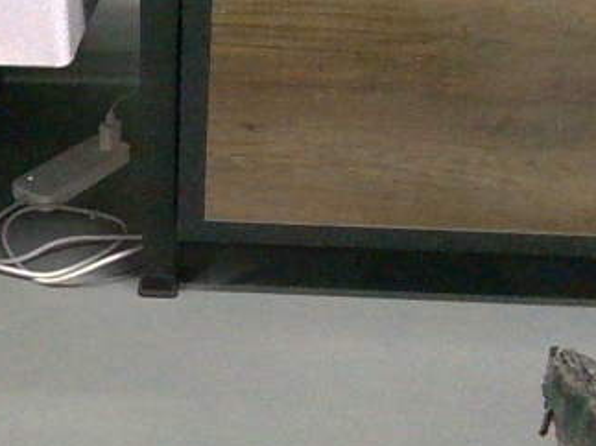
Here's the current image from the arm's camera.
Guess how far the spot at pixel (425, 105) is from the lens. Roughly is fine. 82 cm.
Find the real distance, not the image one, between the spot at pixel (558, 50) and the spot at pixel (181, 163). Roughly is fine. 41 cm.
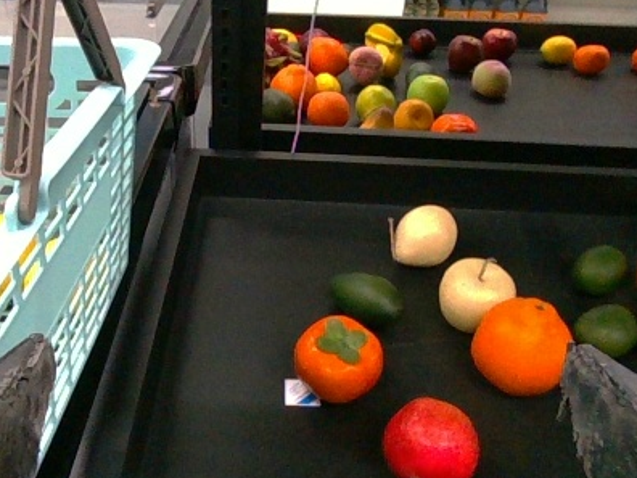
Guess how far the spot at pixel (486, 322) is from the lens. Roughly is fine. 69 cm.
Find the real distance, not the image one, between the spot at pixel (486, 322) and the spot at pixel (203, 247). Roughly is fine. 38 cm.
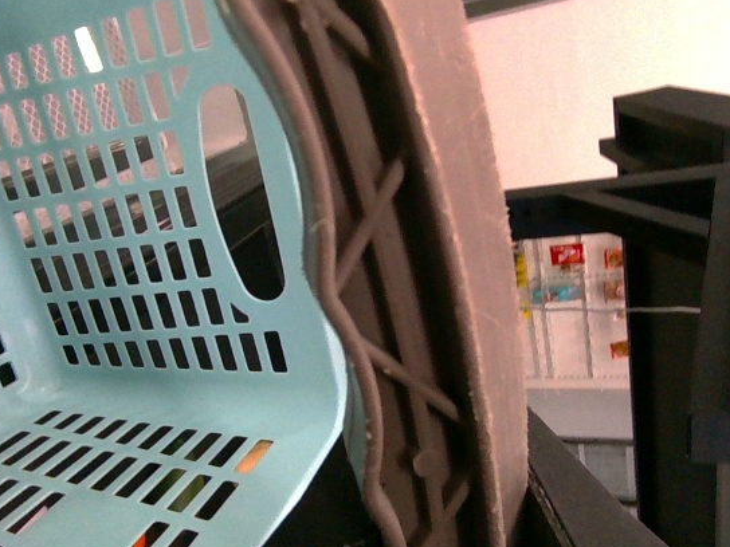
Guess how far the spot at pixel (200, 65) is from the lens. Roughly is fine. 25 cm.
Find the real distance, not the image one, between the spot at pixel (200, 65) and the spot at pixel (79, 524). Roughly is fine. 22 cm.
